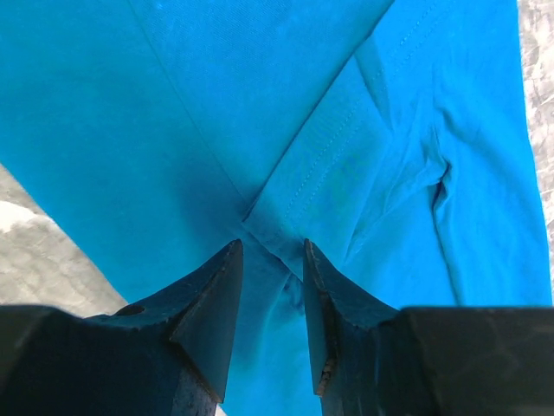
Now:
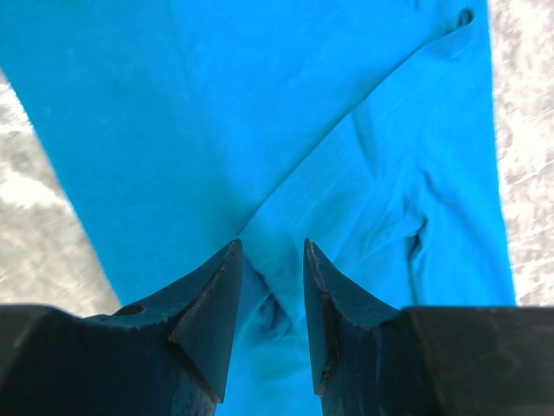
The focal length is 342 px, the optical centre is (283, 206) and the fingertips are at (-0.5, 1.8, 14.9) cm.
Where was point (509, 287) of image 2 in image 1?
[539, 216]
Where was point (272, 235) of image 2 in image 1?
[283, 212]
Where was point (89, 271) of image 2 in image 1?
[94, 284]
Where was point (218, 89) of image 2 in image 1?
[193, 55]
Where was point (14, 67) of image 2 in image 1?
out of view
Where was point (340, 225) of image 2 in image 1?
[357, 188]
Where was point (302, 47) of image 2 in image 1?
out of view
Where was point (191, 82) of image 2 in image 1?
[159, 53]
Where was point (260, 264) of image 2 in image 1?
[275, 248]
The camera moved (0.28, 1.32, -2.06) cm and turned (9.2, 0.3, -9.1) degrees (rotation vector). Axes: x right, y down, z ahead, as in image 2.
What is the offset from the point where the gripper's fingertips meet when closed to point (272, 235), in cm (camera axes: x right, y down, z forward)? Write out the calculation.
Same point in image 1: (283, 212)
Lens distortion: small
Without the rotation = (283, 212) rotated by (-9.2, -0.3, 9.1) degrees = (276, 267)
Disparity in y = 267 - 235 = 32 px
Pixels from centre = 267 - 206 = 61 px
Depth = (focal length · move down - pixels from centre · move ahead) / disparity = (342 · 1.32 - 61 · (-2.06)) / 32 = (451.44 - (-125.66)) / 32 = 577.1 / 32 = 18.0 cm
Right of the camera = (x - centre x) · depth / focal length = (272 - 283) · 18.0 / 342 = -0.6 cm
Down from the camera = (y - centre y) · depth / focal length = (235 - 206) · 18.0 / 342 = 1.5 cm
From the fingertips = (right, down, depth) - fingertips = (-0.6, 1.5, 18.0) - (-0.5, 1.8, 14.9) = (-0.1, -0.3, 3.1) cm
Between the fingers? no
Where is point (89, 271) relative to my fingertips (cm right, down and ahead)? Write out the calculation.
Same point in image 1: (94, 284)
Lens distortion: small
Without the rotation = (94, 284) rotated by (-9.2, -0.3, 9.1) degrees = (68, 311)
Disparity in y = 311 - 271 = 40 px
Pixels from centre = 311 - 206 = 105 px
Depth = (focal length · move down - pixels from centre · move ahead) / disparity = (342 · 1.32 - 105 · (-2.06)) / 40 = (451.44 - (-216.3)) / 40 = 667.74 / 40 = 16.7 cm
Right of the camera = (x - centre x) · depth / focal length = (89 - 283) · 16.7 / 342 = -9.5 cm
Down from the camera = (y - centre y) · depth / focal length = (271 - 206) · 16.7 / 342 = 3.2 cm
From the fingertips = (right, down, depth) - fingertips = (-9.5, 3.2, 16.7) - (-0.5, 1.8, 14.9) = (-9.0, 1.4, 1.8) cm
Between the fingers? no
